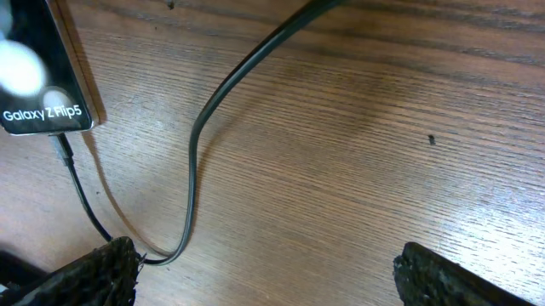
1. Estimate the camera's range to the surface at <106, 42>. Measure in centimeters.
16.4 cm
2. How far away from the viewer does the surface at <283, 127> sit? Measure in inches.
5.7 in
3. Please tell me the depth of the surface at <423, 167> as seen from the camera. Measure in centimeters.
12.7 cm
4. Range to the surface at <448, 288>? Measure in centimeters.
7.0 cm
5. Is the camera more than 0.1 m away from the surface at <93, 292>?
no
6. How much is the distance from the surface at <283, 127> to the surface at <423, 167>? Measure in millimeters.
70 mm
